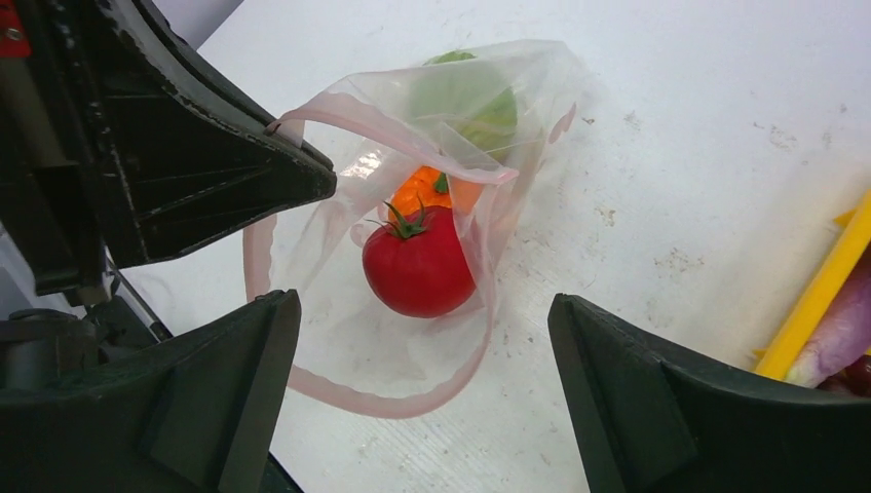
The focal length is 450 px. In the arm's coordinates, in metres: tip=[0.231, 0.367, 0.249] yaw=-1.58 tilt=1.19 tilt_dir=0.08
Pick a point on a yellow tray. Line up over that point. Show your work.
Yellow tray: pixel (802, 320)
Where the gripper would land: (490, 353)
Error right in the image ≈ 0.207 m
Error up in the image ≈ 0.013 m
Image right, in the arm's axes = (cos(yaw), sin(yaw)) = (cos(-1.58), sin(-1.58)) = (-0.009, -1.000)
Image up, in the arm's axes = (-sin(yaw), cos(yaw)) = (1.000, -0.009)
Move = error right · image right + error up · image up = 0.207 · (-0.009, -1.000) + 0.013 · (1.000, -0.009) = (0.011, -0.207) m
New position = tip + move = (0.231, 0.367) + (0.011, -0.207) = (0.242, 0.160) m
Length of the move = √(0.011² + (-0.207)²) = 0.207 m
Lined up before the move (within 0.02 m)? 0.207 ≥ 0.02, so no
